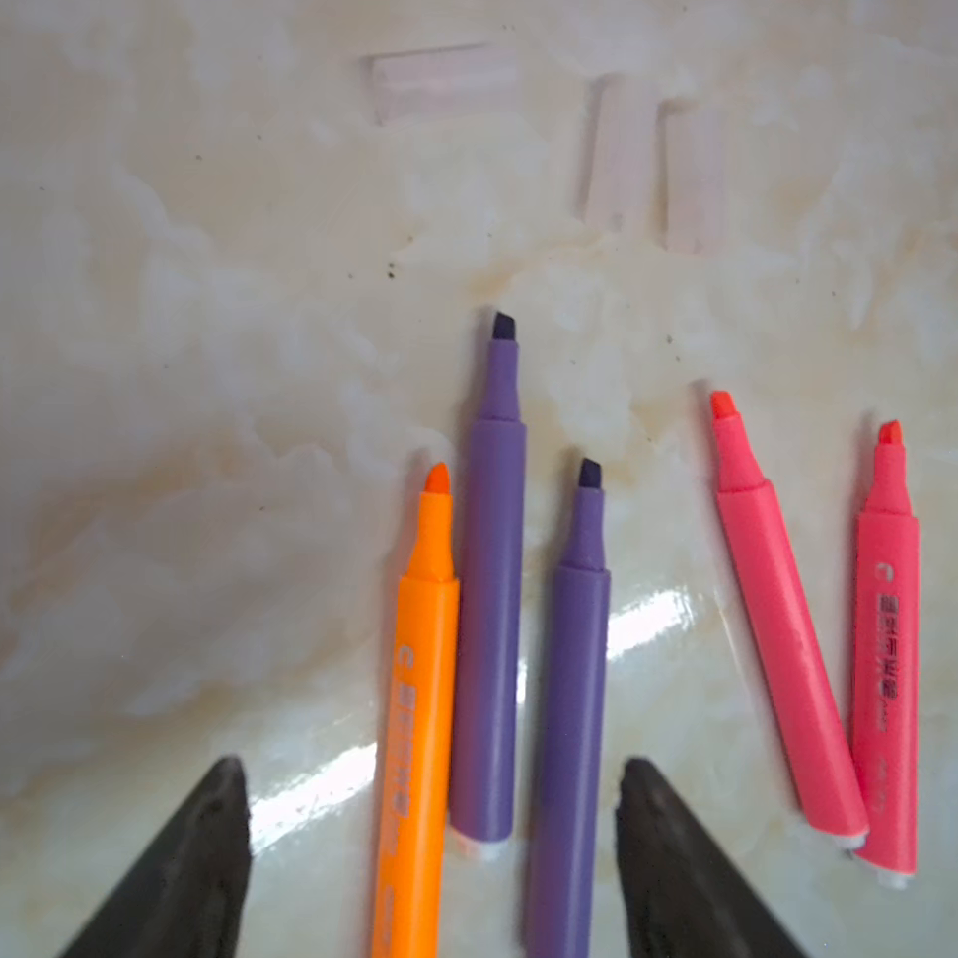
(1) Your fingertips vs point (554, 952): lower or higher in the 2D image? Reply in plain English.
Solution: In the 2D image, the fingertips appear higher than point (554, 952).
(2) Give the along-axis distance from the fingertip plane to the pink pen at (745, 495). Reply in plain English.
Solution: The gripper's remaining advance to be level with the pink pen at (745, 495) is 9.1 cm.
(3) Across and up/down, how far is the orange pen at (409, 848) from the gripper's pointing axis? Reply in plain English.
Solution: Aligning the claw with the orange pen at (409, 848) in gripper coordinates takes 0.5 cm to the left and 6.6 cm down.
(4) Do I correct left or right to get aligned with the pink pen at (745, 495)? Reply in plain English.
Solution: To bring the tool in line with the pink pen at (745, 495), nudge it right.
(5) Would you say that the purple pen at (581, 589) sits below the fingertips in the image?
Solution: No.
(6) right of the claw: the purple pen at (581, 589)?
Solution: yes
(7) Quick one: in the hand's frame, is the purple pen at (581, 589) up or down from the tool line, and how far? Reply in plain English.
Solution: The gripper's vertical error to the purple pen at (581, 589), expressed in its own frame, is 2.3 cm down.
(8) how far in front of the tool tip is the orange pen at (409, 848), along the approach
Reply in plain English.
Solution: Measured along the approach axis, the fingertips are short of the orange pen at (409, 848) by 3.3 cm.
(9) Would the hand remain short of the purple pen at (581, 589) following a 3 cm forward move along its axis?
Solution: yes
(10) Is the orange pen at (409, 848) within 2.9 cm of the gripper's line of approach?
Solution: no
